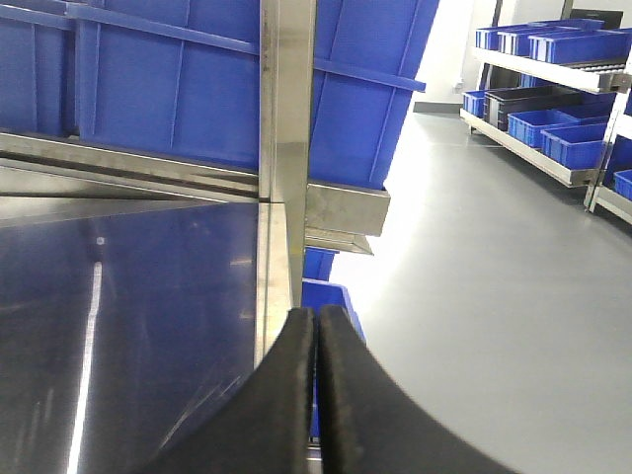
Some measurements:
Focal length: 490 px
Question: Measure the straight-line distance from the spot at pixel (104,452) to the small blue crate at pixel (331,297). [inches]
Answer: 39 inches

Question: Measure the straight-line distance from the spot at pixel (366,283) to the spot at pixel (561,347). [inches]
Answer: 28 inches

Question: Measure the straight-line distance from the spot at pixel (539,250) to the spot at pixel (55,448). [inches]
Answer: 96 inches

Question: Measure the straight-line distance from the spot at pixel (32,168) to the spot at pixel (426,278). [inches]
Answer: 66 inches

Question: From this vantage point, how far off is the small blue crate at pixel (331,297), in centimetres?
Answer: 124 centimetres

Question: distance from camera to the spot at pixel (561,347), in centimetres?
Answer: 169 centimetres

